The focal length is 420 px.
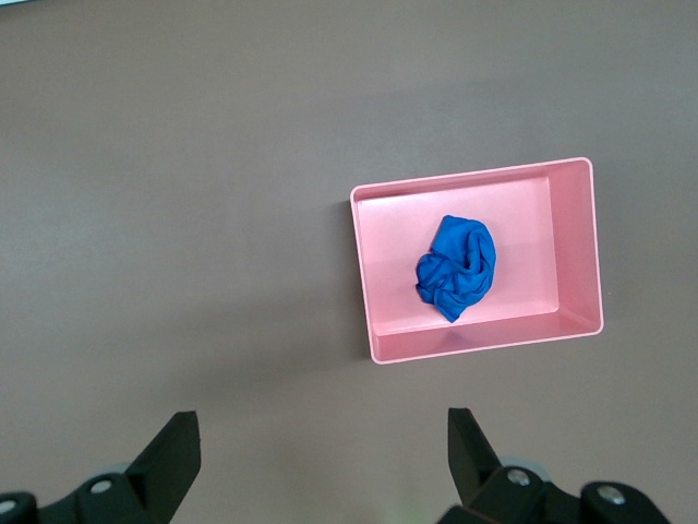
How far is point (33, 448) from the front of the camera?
2.239 ft

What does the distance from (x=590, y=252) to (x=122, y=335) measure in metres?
0.71

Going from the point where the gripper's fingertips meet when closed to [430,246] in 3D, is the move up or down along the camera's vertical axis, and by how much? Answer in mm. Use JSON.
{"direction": "up", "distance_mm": 87}

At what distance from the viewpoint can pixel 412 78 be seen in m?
0.63

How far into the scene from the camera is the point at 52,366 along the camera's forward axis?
66.9cm

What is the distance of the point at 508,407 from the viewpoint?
688 millimetres

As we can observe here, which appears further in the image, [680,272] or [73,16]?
[680,272]

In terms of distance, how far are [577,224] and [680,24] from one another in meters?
0.35

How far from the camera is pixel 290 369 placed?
676mm

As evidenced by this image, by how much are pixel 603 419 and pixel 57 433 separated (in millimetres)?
897

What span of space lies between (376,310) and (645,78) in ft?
1.78

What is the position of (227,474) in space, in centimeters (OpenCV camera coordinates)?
(-20.5, 34.8, 69.3)

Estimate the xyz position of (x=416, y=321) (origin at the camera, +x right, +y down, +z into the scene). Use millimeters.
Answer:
(102, 91, 669)

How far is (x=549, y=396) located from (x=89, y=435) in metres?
0.75

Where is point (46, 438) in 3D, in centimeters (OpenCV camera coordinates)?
(-49.8, 28.4, 68.1)

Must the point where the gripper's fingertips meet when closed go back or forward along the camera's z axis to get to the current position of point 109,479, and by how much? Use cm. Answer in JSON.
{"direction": "back", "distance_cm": 5.8}

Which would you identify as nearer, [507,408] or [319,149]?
[319,149]

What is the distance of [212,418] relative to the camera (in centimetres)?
68.2

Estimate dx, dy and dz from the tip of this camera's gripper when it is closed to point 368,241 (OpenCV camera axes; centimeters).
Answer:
(3.6, -9.4, 49.1)

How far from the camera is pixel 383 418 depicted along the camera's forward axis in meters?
0.69

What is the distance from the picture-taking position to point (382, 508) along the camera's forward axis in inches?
27.69

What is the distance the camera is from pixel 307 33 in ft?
2.05

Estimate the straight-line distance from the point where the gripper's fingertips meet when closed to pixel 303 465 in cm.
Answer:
60.0

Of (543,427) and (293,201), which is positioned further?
(543,427)

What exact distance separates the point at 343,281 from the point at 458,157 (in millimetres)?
260
